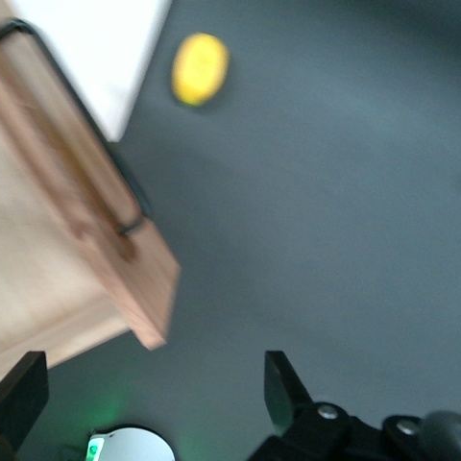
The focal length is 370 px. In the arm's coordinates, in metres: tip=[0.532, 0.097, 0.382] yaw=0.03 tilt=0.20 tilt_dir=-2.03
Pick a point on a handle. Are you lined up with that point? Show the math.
Handle: pixel (13, 24)
Going straight down, the gripper lands at: (195, 185)
Gap right in the picture ≈ -0.103 m
Gap up in the picture ≈ 0.155 m
Picture right, in the arm's axes = (cos(yaw), sin(yaw)) = (cos(0.03), sin(0.03)) = (1.000, 0.030)
Picture up, in the arm's axes = (-sin(yaw), cos(yaw)) = (-0.030, 1.000)
Move = gap right × picture right + gap up × picture up = -0.103 × (1.000, 0.030) + 0.155 × (-0.030, 1.000) = (-0.108, 0.152) m
Goal = tip + move = (0.532, 0.097) + (-0.108, 0.152) = (0.424, 0.249) m
Length of the move = √((-0.108)² + 0.152²) = 0.186 m
Lined up (within 0.02 m)? 0.186 ≥ 0.02, so no
